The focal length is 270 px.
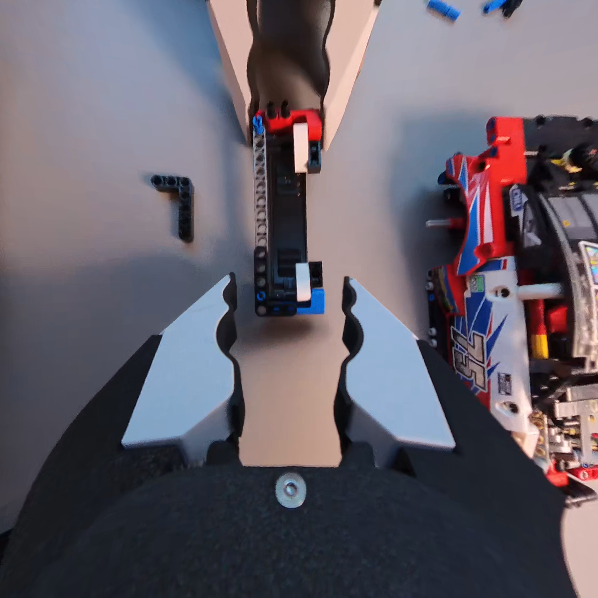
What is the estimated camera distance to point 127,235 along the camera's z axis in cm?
16.3

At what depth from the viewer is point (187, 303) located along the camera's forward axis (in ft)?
0.55

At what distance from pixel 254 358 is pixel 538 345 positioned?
7.19 inches

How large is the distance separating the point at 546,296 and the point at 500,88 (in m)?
0.18

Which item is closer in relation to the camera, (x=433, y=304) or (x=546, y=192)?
(x=546, y=192)

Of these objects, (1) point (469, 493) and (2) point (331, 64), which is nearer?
(1) point (469, 493)

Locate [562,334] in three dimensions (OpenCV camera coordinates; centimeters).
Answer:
(17.4, 2.3, 18.1)

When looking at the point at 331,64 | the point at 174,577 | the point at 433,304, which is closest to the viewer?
the point at 174,577

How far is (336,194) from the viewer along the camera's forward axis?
0.610ft

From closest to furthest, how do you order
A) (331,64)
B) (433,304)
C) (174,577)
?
(174,577) < (331,64) < (433,304)

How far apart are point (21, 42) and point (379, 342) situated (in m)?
0.27

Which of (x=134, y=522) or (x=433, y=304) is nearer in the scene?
(x=134, y=522)

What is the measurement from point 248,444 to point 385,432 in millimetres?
134

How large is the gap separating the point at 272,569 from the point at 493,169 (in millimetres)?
193

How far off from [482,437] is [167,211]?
186 mm

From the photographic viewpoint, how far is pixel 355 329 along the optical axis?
0.331 feet

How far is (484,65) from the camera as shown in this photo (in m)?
0.21

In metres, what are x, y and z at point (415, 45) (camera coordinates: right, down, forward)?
(0.084, -0.185, 0.200)

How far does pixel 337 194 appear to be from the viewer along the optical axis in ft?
0.61

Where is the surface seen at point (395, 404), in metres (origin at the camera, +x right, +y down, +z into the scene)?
(0.025, 0.028, 0.070)

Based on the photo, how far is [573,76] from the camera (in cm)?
22.1

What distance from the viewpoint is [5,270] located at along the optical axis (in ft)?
0.50

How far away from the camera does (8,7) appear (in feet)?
0.52
